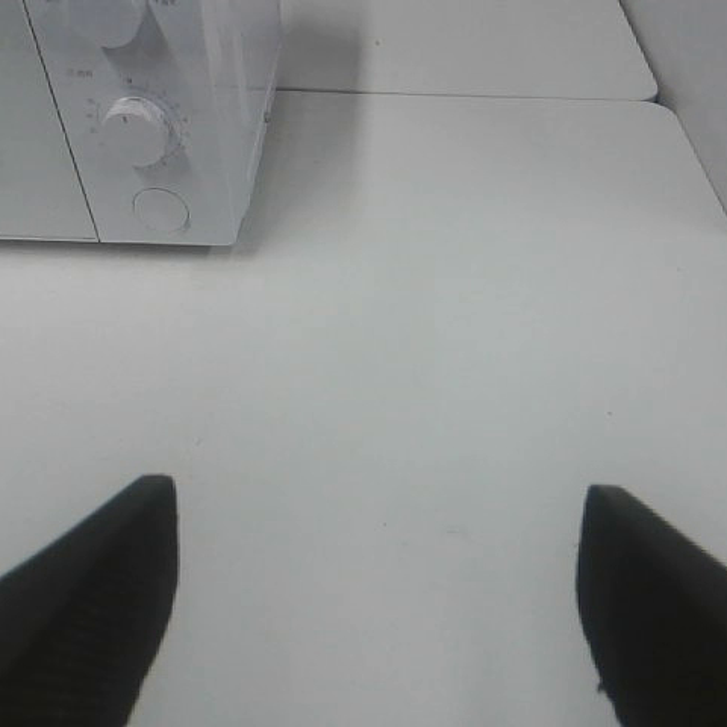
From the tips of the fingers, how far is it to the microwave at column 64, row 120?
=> Approx. 38.8 centimeters
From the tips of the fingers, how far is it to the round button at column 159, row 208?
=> Approx. 39.7 centimeters
